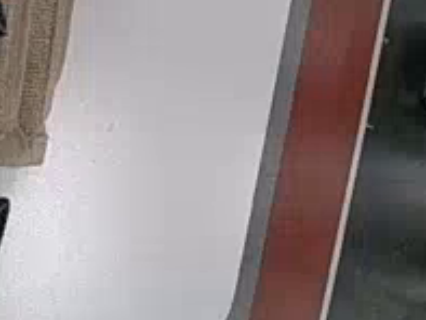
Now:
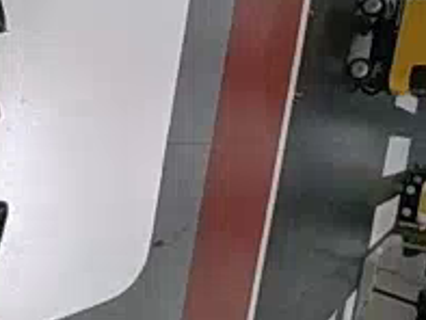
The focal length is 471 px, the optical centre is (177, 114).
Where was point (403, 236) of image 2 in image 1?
out of view
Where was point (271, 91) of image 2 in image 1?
[341, 123]
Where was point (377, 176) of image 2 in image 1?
out of view
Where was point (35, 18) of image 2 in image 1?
[124, 48]
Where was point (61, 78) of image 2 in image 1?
[148, 115]
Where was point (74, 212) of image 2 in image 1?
[155, 265]
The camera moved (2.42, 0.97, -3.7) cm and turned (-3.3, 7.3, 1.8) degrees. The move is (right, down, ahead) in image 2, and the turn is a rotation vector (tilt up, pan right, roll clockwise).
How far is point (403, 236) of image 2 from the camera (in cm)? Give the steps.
In image 1: out of view, so can't triangulate
Depth ~ 762.2 cm
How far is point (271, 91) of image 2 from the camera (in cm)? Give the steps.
In image 1: (341, 123)
Lens distortion: small
Corrected for the turn = (341, 123) rotated by (3.3, -7.3, -1.8) degrees = (276, 92)
Disparity in x = 276 - 271 = 5 px, too small to triangulate
Depth ~ 265.1 cm
